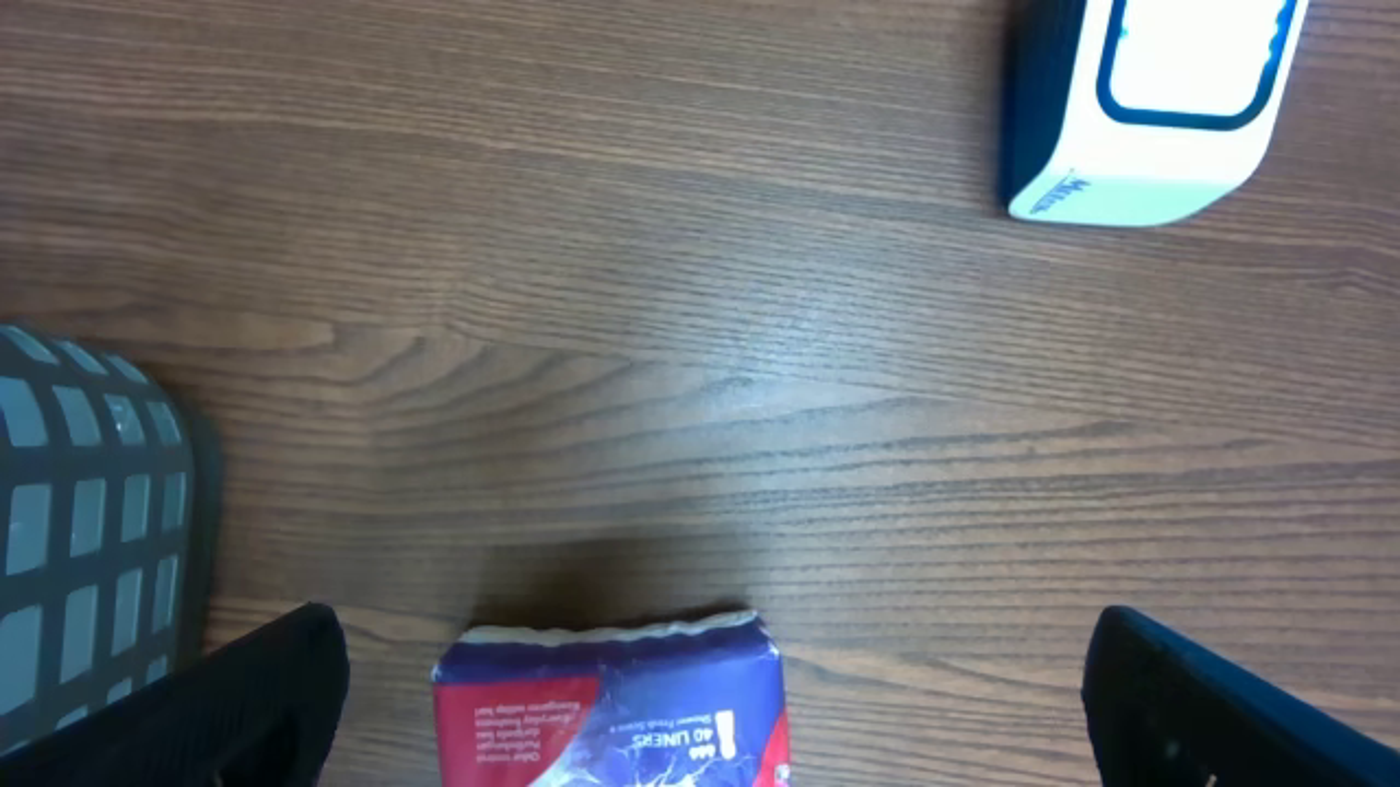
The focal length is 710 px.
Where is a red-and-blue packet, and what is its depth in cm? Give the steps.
Pixel: (604, 707)
Edges: (436, 699), (784, 699)
Span in the image = 784 - 436 = 348 px
True span ~ 12.6 cm
Depth = focal length * true span / span in the image = 710 * 12.6 / 348 = 25.7 cm
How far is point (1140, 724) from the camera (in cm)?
7.8
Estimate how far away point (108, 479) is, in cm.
21.9
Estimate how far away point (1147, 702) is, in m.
0.077
